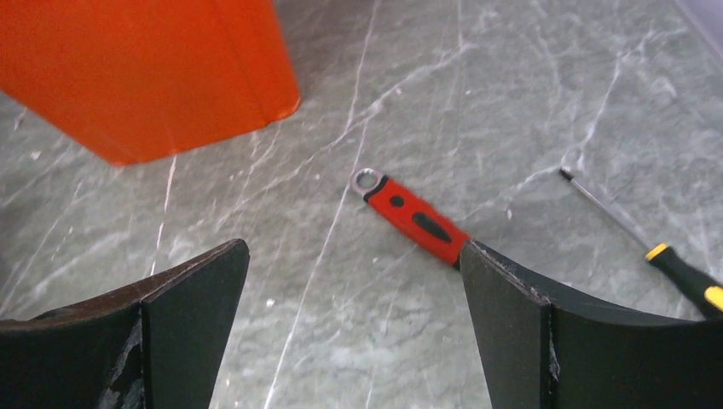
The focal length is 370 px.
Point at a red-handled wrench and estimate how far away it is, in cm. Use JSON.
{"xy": [407, 212], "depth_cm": 33.1}
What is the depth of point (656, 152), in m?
0.350
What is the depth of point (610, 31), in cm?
43.3
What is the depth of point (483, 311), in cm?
12.1
